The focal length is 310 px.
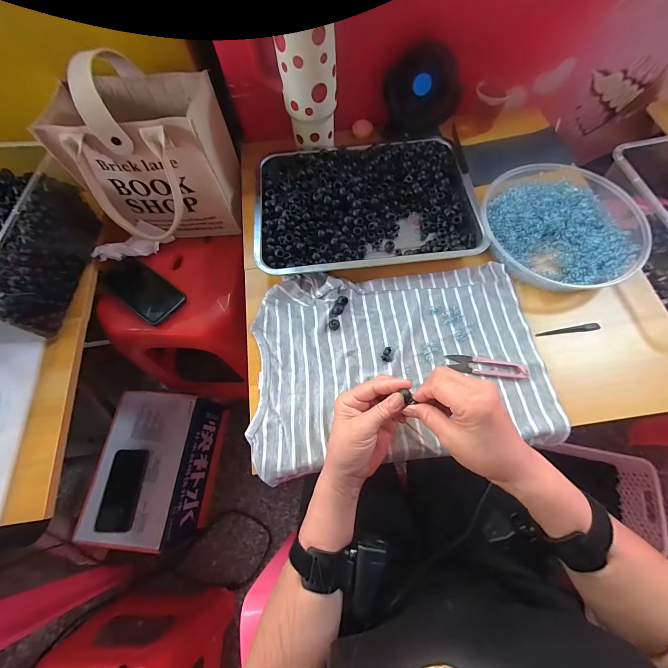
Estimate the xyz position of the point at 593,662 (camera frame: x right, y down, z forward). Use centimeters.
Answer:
(16.6, 21.0, 19.6)

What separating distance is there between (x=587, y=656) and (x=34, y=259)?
72.9 centimetres

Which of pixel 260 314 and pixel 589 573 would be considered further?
pixel 260 314

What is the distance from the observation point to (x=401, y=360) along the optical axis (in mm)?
415

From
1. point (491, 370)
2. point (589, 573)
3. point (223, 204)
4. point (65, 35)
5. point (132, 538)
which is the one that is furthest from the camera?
point (65, 35)

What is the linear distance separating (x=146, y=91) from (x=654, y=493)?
4.274ft

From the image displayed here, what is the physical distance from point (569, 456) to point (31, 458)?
1148 millimetres

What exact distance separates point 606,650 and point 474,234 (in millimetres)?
446

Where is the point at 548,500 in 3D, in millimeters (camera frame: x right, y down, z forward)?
(186, 144, 265)

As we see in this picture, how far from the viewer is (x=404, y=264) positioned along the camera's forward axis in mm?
464

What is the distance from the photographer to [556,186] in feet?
1.59

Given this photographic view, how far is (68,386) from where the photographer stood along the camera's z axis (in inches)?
18.63

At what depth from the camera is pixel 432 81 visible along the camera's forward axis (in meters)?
0.48

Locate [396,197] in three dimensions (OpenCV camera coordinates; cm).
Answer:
(10.2, -22.3, 50.3)

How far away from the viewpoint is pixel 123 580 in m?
0.72

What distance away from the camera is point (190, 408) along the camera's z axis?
2.441 feet

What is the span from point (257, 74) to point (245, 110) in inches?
2.62

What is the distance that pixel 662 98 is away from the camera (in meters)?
0.64

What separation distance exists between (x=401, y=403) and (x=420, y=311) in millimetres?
165

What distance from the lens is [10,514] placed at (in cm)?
40.2

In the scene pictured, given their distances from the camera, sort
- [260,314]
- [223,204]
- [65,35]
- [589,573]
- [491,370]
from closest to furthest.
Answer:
[589,573] < [491,370] < [260,314] < [223,204] < [65,35]

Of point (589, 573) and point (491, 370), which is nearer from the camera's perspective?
point (589, 573)

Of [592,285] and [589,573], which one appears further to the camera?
[592,285]
